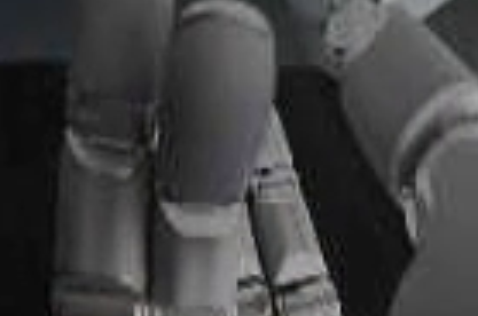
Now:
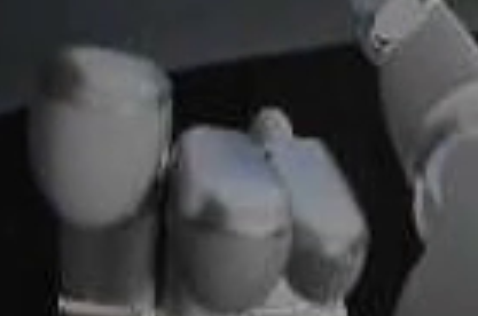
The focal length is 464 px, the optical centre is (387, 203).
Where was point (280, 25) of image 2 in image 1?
[39, 32]
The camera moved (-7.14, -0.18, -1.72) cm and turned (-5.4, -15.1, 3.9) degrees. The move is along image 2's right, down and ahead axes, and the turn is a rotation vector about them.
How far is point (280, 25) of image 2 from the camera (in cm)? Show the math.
In image 1: (39, 32)
Lens distortion: too large to triangulate
Estimated depth ≈ 24.9 cm
